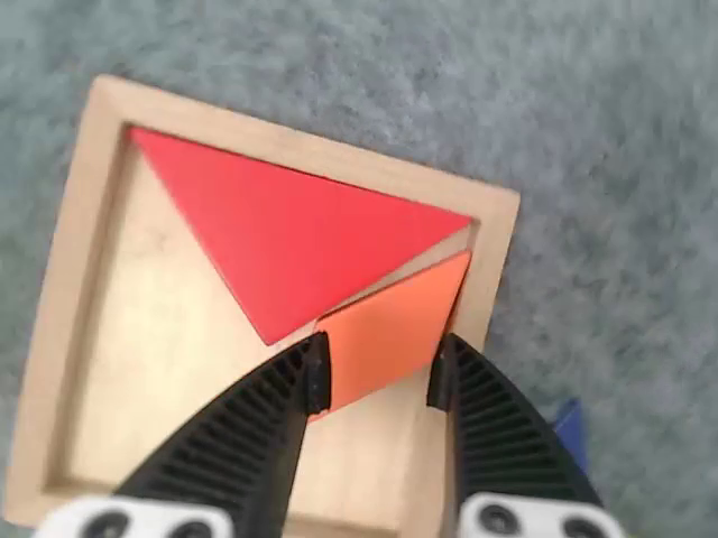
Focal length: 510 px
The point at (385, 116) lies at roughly 15.3 cm from the camera.
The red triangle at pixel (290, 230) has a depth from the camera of 14.6 cm.
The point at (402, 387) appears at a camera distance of 15.5 cm.
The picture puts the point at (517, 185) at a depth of 15.7 cm.
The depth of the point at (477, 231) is 14.9 cm.
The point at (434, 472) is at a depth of 15.1 cm.
